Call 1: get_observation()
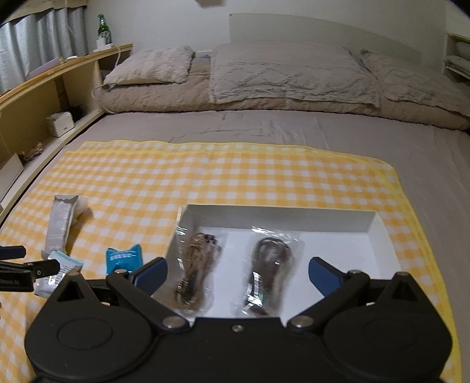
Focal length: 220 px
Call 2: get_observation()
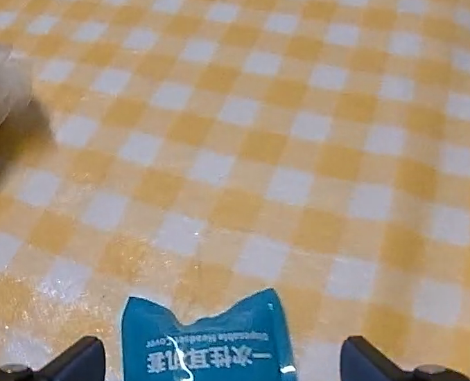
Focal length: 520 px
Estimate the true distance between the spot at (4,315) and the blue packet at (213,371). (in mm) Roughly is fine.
99 mm
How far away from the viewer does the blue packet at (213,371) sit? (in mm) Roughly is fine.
176 mm
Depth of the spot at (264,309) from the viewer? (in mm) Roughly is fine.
197 mm
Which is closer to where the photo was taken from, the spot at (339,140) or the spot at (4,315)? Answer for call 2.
the spot at (4,315)
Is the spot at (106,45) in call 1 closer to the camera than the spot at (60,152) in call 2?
nope
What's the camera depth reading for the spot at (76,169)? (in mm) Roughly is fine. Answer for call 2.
253 mm
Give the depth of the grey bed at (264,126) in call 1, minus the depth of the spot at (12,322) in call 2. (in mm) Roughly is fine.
441 mm
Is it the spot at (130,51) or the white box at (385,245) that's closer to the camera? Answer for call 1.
the white box at (385,245)
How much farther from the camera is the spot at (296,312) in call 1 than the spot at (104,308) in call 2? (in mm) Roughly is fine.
45 mm
